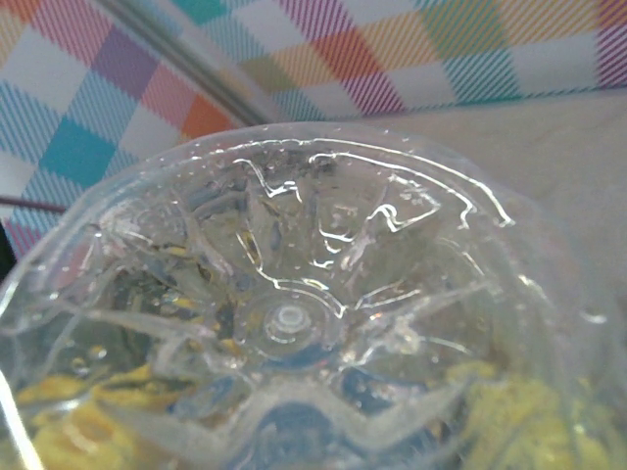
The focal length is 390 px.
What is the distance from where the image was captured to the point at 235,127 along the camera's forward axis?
0.826 m

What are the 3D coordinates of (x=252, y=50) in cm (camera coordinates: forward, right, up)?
(63.9, -9.5, 31.1)

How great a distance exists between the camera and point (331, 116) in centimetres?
74.5

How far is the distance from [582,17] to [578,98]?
10.5 cm

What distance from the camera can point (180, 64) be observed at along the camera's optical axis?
69.9 cm

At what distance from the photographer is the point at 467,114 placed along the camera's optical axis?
56.3 cm

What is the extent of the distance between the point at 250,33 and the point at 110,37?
0.230 metres

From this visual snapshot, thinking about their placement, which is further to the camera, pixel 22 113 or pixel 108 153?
pixel 108 153

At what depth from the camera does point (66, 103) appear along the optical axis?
1.904ft

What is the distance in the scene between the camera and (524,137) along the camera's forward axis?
0.498 meters

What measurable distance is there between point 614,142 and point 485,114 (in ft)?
0.530

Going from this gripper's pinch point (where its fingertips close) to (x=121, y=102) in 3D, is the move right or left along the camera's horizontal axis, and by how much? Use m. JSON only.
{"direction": "left", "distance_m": 0.316}

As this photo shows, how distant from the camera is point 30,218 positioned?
56.0 centimetres

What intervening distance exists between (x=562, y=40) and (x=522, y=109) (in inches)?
3.70

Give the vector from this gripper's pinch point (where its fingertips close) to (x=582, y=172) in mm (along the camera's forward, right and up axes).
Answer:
(349, 316, 109)

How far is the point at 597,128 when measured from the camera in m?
0.450

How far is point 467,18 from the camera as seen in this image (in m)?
0.452

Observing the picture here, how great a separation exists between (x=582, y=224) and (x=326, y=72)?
0.429m

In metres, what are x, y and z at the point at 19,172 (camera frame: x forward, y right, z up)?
(0.545, -0.415, 0.091)

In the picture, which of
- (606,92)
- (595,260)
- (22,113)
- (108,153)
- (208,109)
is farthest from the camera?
(208,109)

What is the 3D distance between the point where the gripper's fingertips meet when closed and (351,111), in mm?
676

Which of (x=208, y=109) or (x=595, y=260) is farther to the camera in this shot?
(x=208, y=109)

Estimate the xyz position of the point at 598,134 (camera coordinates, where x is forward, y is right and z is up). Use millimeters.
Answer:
(447, 340, 119)

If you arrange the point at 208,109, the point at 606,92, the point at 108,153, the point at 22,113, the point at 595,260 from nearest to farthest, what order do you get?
the point at 595,260 → the point at 606,92 → the point at 22,113 → the point at 108,153 → the point at 208,109

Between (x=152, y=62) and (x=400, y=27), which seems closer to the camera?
(x=400, y=27)

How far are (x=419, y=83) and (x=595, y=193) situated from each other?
0.285 m
